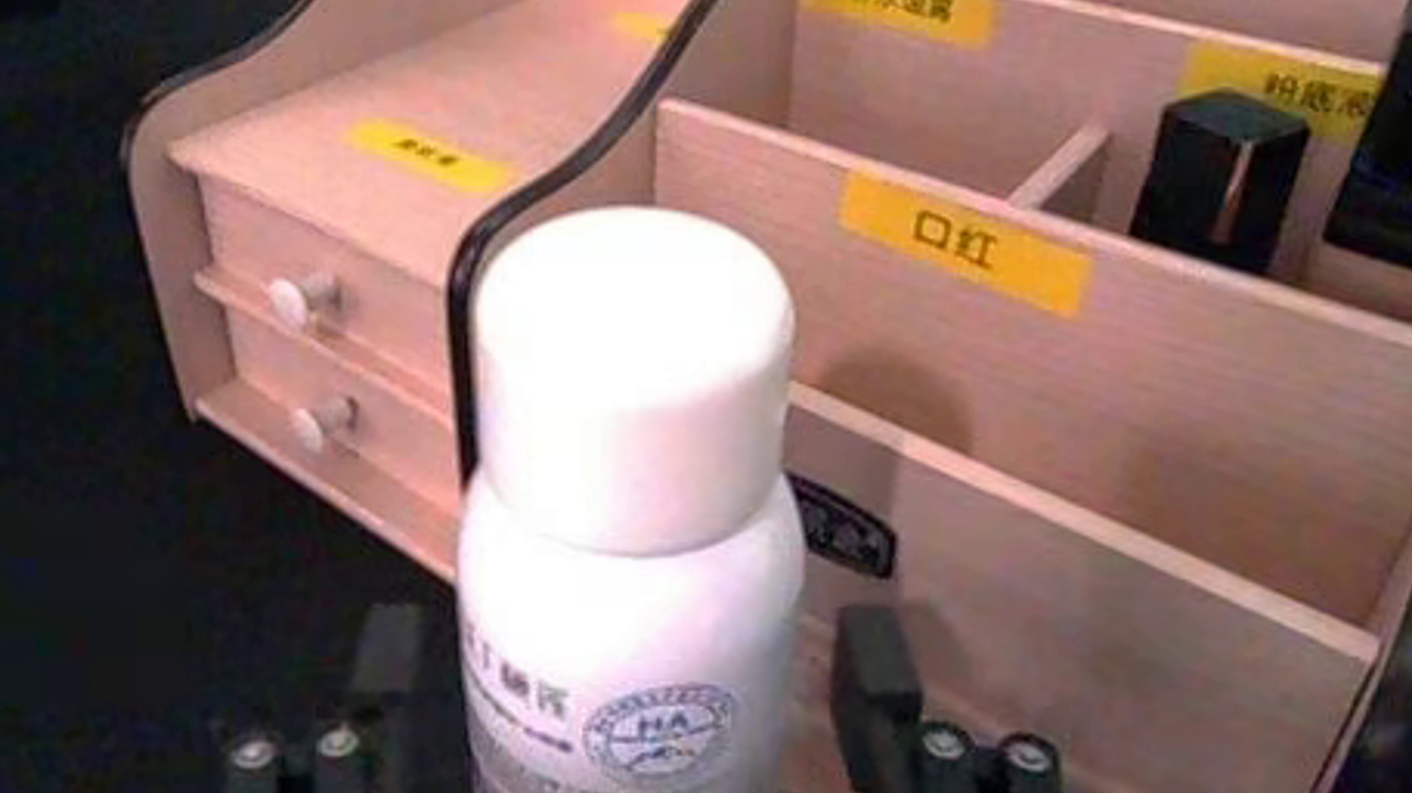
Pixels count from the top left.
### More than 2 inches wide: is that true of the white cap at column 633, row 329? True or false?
false

